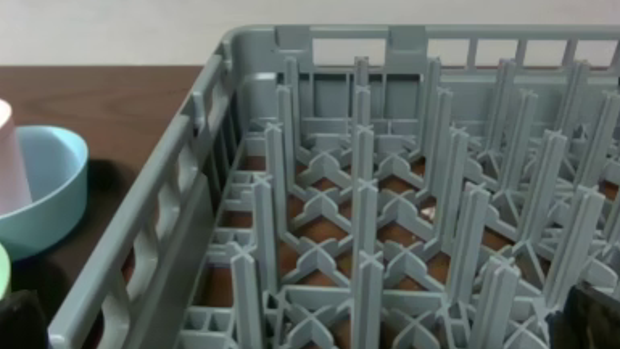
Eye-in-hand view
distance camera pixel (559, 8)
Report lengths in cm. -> 56.1
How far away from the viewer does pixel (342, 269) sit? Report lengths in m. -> 0.326
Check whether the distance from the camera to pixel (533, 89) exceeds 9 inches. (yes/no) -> Yes
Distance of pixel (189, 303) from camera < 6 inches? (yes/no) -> No
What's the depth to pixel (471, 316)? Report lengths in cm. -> 28.9
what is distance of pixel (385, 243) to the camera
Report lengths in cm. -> 33.3
